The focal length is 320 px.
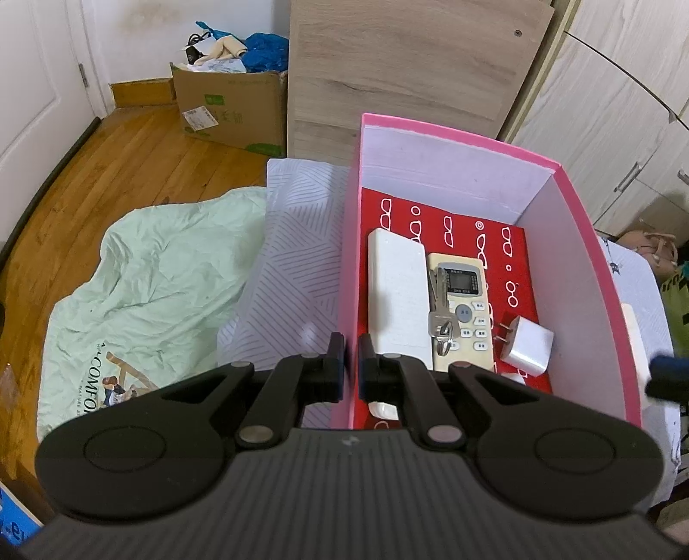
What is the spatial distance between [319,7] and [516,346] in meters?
0.58

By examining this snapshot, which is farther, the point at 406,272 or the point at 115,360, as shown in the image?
the point at 115,360

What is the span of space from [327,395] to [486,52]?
23.92 inches

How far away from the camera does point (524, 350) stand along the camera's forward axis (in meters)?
0.23

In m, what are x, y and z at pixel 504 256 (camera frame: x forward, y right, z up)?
(0.306, 0.161, 0.011)

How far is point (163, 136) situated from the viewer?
87.5 centimetres

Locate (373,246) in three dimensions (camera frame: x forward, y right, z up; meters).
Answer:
(0.246, 0.020, 0.016)

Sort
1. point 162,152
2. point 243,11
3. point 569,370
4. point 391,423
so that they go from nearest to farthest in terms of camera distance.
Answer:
point 391,423 < point 569,370 < point 243,11 < point 162,152

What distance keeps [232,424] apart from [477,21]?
0.62m

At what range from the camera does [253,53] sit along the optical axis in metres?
0.69

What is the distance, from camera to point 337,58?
0.51 meters

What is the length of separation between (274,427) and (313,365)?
37mm

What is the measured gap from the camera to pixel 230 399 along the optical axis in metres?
0.07

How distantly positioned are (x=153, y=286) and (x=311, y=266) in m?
0.47

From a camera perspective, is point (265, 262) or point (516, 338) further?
point (265, 262)

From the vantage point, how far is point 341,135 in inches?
26.39

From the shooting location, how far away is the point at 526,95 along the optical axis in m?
0.49

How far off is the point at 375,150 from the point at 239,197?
0.53 metres

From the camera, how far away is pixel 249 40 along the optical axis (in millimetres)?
704

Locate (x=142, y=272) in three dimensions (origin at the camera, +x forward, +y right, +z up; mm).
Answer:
(579, -430, -11)

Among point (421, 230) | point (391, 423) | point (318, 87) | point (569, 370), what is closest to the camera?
point (391, 423)

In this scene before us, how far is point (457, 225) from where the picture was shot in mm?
310

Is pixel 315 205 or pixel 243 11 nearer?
pixel 315 205
